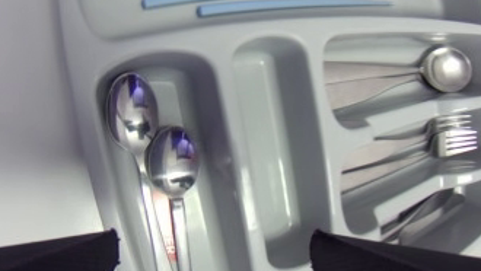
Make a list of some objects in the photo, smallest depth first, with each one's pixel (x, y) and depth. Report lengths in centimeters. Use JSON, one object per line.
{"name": "silver metal fork", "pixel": [382, 147], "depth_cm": 23.9}
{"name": "silver metal spoon", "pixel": [446, 69], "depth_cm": 24.7}
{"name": "silver metal fork", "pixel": [443, 144], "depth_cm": 26.3}

